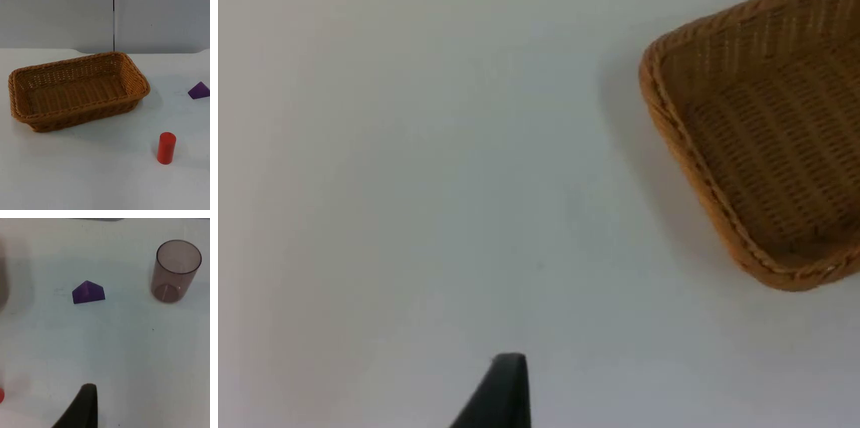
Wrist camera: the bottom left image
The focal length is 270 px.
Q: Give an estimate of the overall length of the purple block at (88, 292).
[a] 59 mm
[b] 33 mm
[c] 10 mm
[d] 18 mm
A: [a]
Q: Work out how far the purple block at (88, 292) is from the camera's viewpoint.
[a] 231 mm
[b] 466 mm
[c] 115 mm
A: [b]
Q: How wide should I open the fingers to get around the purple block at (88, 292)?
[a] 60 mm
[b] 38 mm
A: [b]
